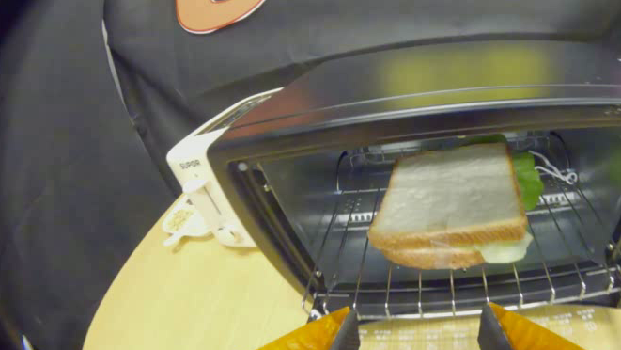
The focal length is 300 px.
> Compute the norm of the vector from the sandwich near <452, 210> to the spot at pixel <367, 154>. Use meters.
0.212 m
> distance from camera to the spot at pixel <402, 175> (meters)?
0.235 m
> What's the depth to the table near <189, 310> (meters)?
0.315 m
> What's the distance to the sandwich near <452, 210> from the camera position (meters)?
0.178 m
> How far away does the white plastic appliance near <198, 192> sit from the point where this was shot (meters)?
0.319 m
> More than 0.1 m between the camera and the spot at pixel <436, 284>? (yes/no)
Yes
